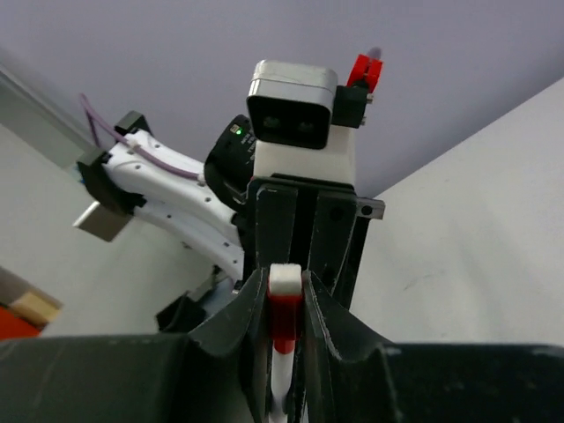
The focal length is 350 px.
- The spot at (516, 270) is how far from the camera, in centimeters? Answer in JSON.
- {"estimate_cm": 39.6}
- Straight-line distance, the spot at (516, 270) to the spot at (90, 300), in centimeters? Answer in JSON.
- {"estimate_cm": 123.6}
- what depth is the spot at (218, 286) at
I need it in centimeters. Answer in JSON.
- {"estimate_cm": 81.7}
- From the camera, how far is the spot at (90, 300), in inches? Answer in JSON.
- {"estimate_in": 46.0}
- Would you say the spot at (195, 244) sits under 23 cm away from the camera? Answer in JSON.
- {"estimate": false}
